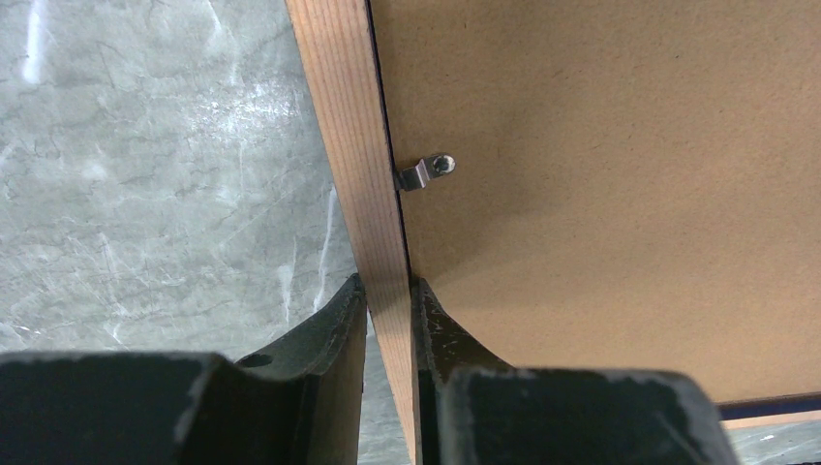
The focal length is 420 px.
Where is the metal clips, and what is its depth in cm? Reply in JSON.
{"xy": [426, 171], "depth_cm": 12.2}
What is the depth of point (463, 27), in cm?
9.8
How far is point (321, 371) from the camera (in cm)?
6.8
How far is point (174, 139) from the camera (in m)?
0.115
